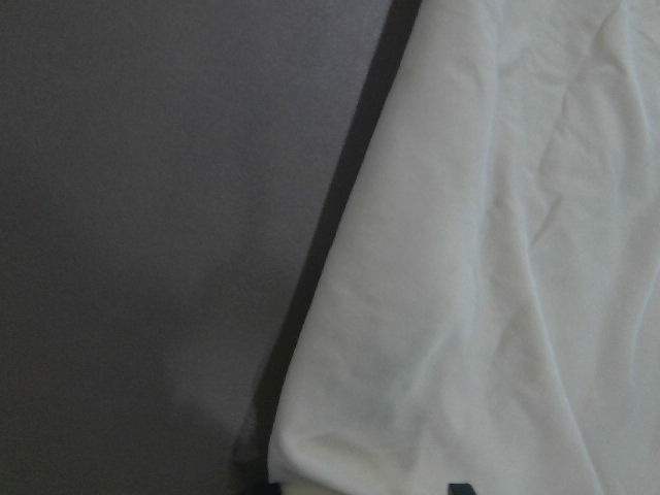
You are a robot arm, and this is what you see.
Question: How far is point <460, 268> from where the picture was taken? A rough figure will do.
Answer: About 15 centimeters

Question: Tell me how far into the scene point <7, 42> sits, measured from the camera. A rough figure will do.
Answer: About 11 centimeters

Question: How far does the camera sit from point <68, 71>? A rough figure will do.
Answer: About 11 centimeters

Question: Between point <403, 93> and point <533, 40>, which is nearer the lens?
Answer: Point <403, 93>

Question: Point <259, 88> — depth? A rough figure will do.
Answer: About 13 centimeters

